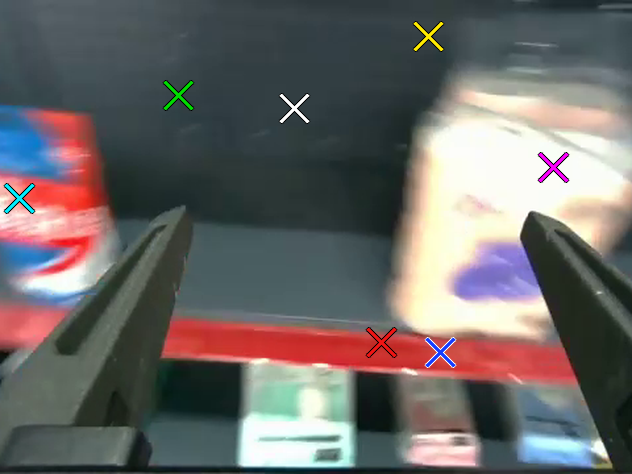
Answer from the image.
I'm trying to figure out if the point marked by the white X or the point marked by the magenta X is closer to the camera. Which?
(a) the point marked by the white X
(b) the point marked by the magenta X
b
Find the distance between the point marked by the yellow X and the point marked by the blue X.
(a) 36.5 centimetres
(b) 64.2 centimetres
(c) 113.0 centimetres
a
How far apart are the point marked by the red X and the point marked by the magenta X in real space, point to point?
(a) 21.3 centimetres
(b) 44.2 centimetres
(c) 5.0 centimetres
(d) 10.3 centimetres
a
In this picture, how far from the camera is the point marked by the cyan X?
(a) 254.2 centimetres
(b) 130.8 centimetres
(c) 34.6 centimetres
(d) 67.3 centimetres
c
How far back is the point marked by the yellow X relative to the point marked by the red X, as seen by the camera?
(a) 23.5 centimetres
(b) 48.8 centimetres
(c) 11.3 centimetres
c
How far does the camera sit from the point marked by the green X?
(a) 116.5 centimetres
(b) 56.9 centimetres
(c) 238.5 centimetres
b
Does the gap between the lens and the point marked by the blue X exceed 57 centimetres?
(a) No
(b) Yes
a
